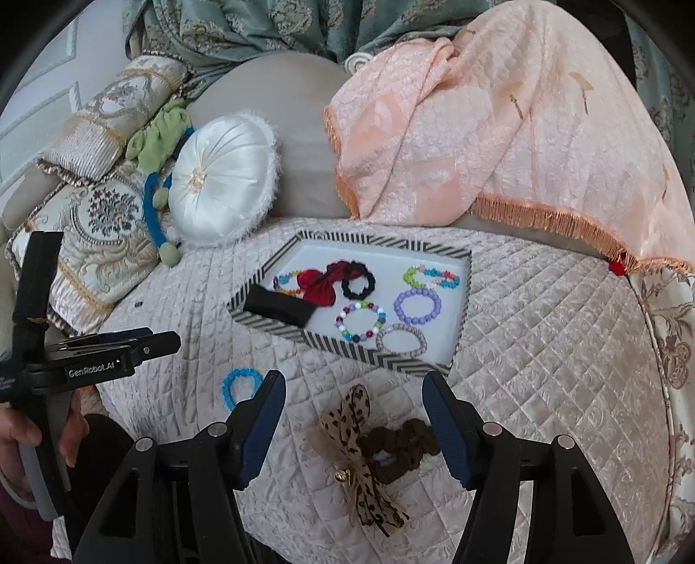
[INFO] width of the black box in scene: 0.042 m
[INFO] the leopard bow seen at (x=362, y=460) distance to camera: 0.211 m
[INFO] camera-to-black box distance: 0.362 m
